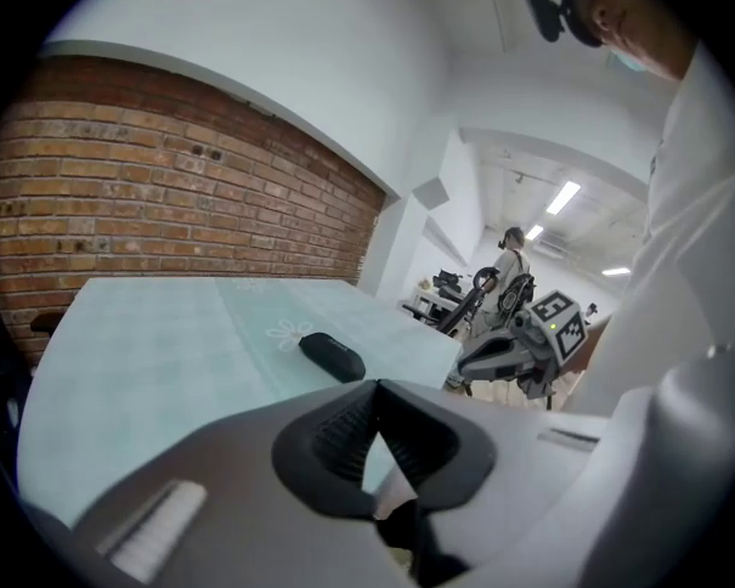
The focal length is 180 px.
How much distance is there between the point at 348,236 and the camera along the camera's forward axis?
112.3 centimetres

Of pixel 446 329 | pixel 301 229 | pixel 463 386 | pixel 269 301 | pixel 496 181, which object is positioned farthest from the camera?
pixel 496 181

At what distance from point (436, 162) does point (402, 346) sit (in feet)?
3.825

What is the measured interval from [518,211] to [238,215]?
210.70 inches

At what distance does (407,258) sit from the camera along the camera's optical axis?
144.9 cm

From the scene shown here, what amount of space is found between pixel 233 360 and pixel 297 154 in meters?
0.825

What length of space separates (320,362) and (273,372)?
9.8 centimetres

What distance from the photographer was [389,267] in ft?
4.282

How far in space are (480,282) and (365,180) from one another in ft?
3.059

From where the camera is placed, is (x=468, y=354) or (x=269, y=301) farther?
(x=269, y=301)

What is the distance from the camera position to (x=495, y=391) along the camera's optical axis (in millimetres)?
1703

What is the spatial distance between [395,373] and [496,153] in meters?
3.352

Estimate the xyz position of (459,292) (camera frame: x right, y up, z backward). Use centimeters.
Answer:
(127.4, 2.4, -237.6)

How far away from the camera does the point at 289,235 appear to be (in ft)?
2.691

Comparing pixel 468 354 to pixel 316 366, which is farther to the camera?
pixel 316 366

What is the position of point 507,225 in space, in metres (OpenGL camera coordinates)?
(4.019, 1.977, -4.347)

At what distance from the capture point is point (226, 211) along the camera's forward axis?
0.562 metres

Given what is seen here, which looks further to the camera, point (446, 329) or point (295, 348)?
point (446, 329)

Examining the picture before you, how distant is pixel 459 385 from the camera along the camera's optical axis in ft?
5.401

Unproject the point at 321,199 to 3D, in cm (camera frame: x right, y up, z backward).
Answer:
(-23.8, 48.5, -86.8)

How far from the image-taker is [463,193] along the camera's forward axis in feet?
7.368

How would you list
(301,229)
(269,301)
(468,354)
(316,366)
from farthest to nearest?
(301,229) > (269,301) > (316,366) > (468,354)

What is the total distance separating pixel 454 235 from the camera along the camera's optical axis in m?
2.551
